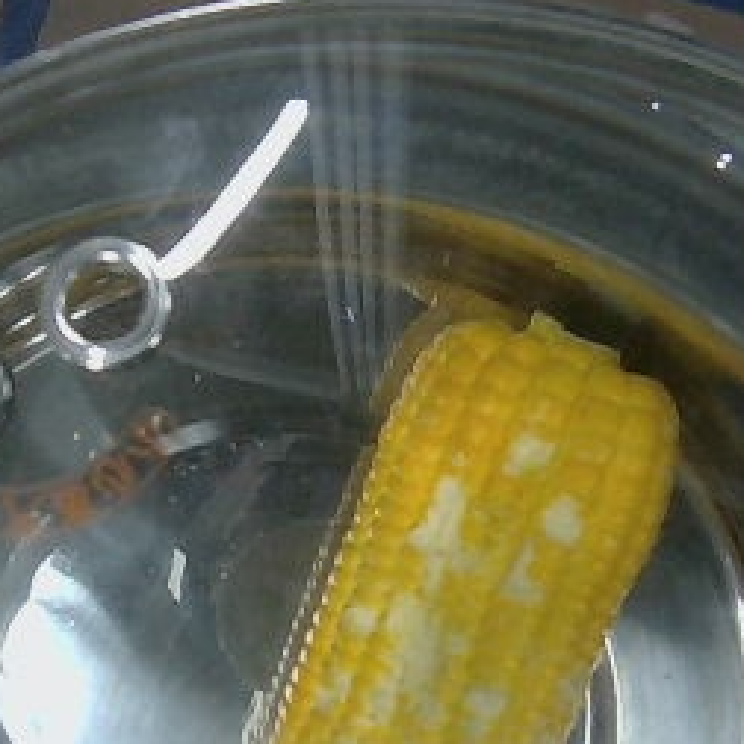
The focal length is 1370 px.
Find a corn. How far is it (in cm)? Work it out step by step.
Location: (521, 470)
Opposite edges: (353, 519), (607, 625)
Size in pixels = √((607 - 353)² + (625 - 519)²) = 275 px
Actual size ≈ 4.6 cm
Depth = focal length · actual size / size in pixels = 1370 · 4.6 / 275 = 22.9 cm
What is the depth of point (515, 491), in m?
0.22
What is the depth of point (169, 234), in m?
0.20
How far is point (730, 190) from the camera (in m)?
0.19
